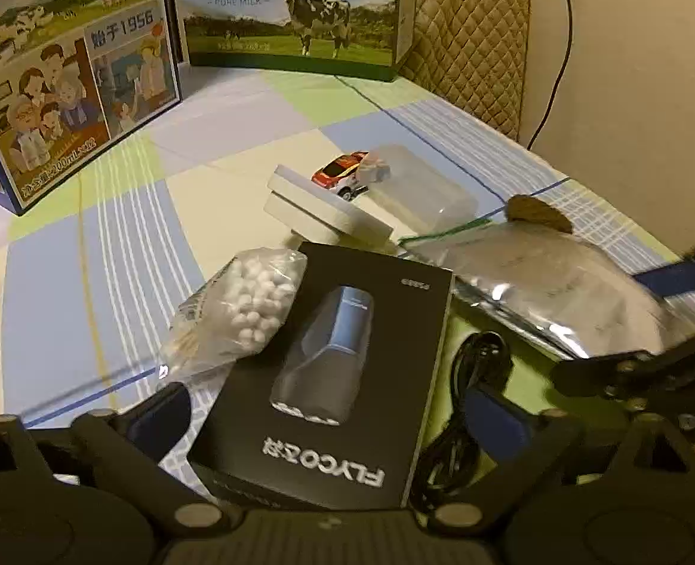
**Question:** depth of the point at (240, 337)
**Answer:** The point at (240, 337) sits about 16.3 centimetres away.

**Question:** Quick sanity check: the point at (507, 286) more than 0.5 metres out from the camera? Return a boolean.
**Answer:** false

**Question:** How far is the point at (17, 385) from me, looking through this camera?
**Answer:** I'd estimate 20.6 centimetres.

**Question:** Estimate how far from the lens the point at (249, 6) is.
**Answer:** Approximately 44.5 centimetres.

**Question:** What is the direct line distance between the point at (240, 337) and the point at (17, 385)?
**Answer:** It's about 16.6 centimetres.

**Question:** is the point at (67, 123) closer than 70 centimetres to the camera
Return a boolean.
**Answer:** true

